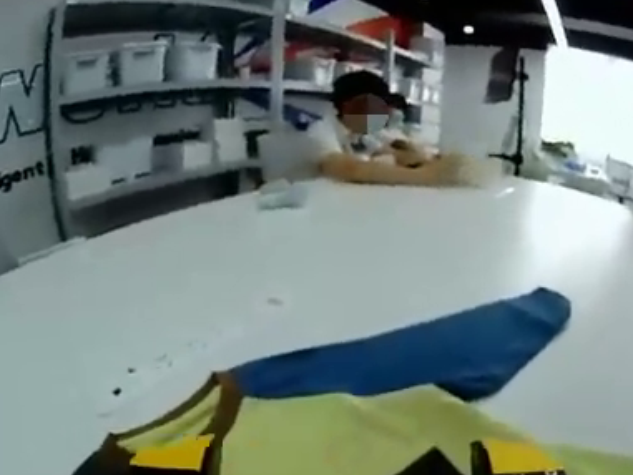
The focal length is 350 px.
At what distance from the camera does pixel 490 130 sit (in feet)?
15.880

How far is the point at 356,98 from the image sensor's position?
1.326 m

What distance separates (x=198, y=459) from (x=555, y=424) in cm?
29.2

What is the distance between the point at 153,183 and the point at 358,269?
5.658 feet

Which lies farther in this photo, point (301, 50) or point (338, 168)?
point (301, 50)

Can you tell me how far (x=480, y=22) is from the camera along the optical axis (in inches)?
162.57

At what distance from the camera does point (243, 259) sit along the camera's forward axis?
58.3 cm

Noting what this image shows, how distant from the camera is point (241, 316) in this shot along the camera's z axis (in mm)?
414

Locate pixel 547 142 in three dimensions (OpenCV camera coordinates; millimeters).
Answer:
(2509, -1162, 3221)

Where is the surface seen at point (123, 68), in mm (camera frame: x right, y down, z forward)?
(-1056, -949, 1560)

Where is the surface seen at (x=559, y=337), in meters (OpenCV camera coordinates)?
(0.293, 0.114, 0.341)

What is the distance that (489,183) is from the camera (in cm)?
136.5

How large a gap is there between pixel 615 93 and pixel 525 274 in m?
5.746

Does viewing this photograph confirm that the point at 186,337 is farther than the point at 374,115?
No

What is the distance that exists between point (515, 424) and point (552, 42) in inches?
245.94

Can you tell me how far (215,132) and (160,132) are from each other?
55.1cm

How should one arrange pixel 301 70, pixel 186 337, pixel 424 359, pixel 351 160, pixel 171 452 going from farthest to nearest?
pixel 301 70
pixel 351 160
pixel 186 337
pixel 424 359
pixel 171 452

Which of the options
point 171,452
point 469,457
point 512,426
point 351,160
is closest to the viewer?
point 171,452

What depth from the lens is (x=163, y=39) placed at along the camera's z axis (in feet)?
7.283

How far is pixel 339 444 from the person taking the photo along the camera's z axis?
22.8 centimetres

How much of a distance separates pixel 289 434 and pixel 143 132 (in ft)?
8.517

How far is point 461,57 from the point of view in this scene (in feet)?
16.904

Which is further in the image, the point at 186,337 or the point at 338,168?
the point at 338,168
